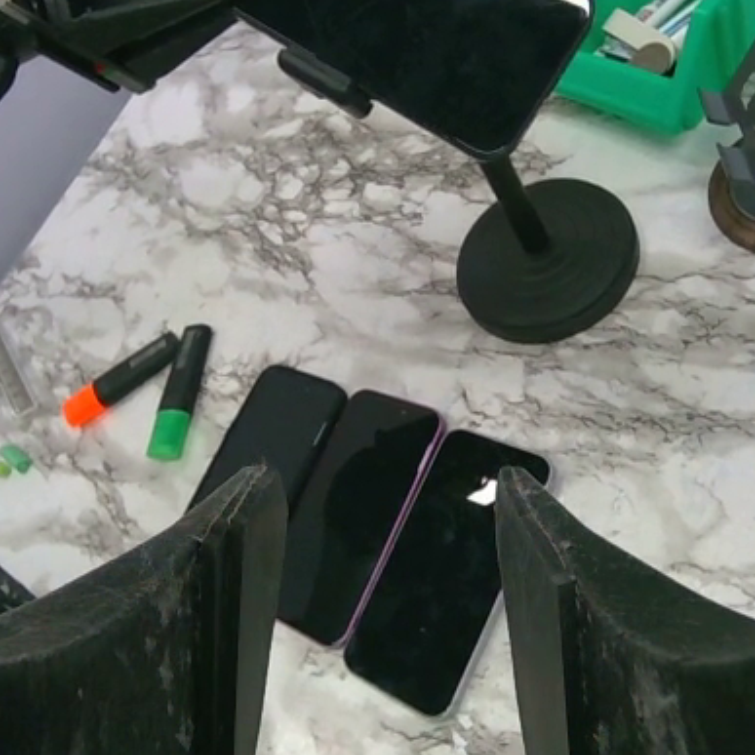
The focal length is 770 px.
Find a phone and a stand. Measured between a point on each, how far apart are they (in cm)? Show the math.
Phone: pixel (410, 12), depth ≈ 27.6 cm
Stand: pixel (547, 264), depth ≈ 45.4 cm
Difference in the image plane ≈ 10.2 cm
Depth difference = 45.4 - 27.6 = 17.8 cm
Distance = √(difference in the image plane² + depth difference²) = √(10.2² + 17.8²) = 20.5 cm
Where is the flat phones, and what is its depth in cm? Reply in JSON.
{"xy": [361, 537], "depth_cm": 43.5}
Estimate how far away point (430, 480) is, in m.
0.431
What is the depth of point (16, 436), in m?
0.622
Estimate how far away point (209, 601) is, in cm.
9.7
